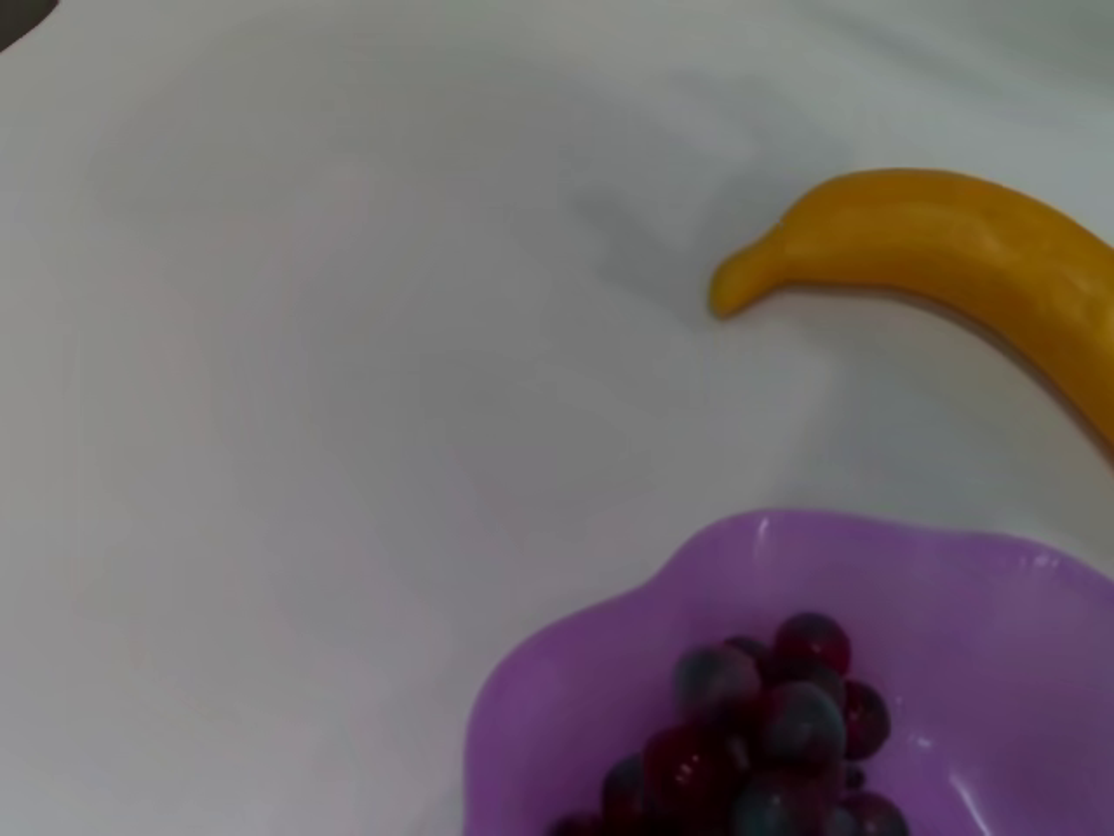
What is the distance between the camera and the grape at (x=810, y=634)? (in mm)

246 millimetres

